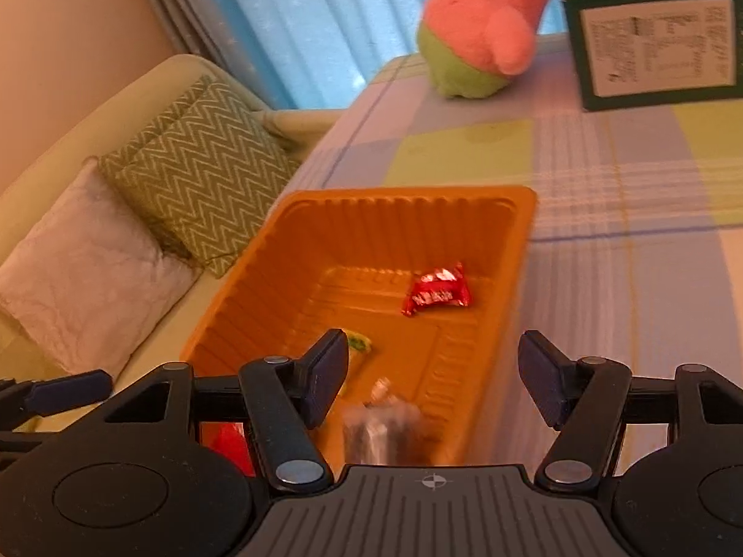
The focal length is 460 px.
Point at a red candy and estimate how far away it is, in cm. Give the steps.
Location: (446, 286)
Edge pixels: (408, 294), (467, 284)
Span in pixels = sqrt((467 - 408)^2 + (294 - 284)^2) = 60 px
True span ≈ 4.4 cm
Distance = focal length * true span / span in pixels = 460 * 4.4 / 60 = 33.7 cm
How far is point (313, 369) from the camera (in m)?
0.101
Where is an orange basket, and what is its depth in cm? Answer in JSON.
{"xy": [337, 258], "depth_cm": 38.9}
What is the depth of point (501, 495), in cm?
5.3
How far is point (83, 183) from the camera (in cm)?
87.8
